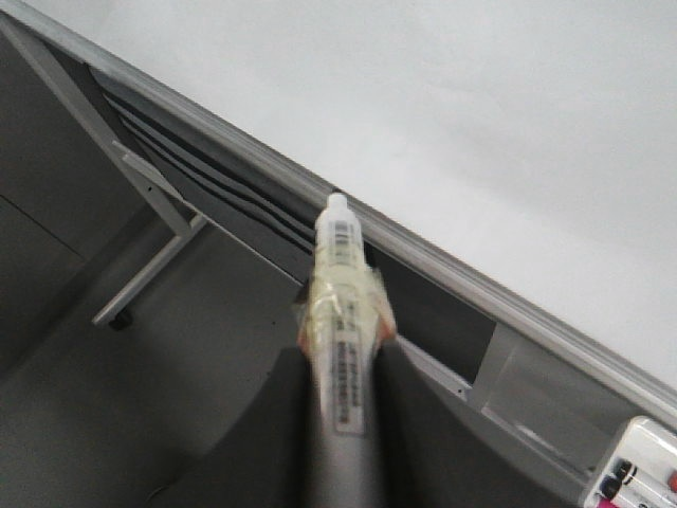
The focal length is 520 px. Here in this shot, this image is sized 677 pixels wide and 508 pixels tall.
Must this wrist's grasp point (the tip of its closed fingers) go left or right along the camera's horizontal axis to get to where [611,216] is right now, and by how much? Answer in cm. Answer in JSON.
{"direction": "right", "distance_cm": 12.1}

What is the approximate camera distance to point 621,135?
22.1 centimetres

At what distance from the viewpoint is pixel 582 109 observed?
0.744 ft

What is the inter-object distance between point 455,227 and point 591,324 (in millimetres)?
84

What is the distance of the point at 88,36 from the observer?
16.70 inches

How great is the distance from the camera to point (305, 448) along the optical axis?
0.291ft

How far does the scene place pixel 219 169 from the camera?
549 mm

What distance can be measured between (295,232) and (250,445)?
469mm

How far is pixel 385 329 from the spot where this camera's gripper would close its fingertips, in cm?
1.5

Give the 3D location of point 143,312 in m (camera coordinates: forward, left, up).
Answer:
(1.272, 0.488, -0.170)

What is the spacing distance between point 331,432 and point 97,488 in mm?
1236

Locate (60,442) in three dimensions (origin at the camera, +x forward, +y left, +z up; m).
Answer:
(1.158, 0.625, -0.443)

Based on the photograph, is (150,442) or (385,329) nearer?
(385,329)

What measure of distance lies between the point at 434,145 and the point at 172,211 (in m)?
0.995

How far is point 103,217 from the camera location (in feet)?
3.939

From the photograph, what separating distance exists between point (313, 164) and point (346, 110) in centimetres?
4.6

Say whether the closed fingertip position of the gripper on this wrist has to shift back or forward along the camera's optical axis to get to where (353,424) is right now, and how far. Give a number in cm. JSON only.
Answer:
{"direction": "back", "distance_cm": 2.7}

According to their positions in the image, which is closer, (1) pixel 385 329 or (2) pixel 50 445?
(1) pixel 385 329

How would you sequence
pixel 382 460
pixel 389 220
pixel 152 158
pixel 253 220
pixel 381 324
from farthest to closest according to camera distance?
pixel 152 158 → pixel 253 220 → pixel 389 220 → pixel 381 324 → pixel 382 460

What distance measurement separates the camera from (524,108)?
0.241m

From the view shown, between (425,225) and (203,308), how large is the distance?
104.1 centimetres

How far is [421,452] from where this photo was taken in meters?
0.073

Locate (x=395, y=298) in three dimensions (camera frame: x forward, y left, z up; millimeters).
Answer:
(548, -55, -59)

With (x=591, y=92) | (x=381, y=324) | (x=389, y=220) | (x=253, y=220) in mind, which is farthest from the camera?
(x=253, y=220)

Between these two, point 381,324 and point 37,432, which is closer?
point 381,324

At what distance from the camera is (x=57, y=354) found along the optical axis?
125.8cm

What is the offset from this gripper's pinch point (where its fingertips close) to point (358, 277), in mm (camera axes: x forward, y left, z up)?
(10, -3, 23)
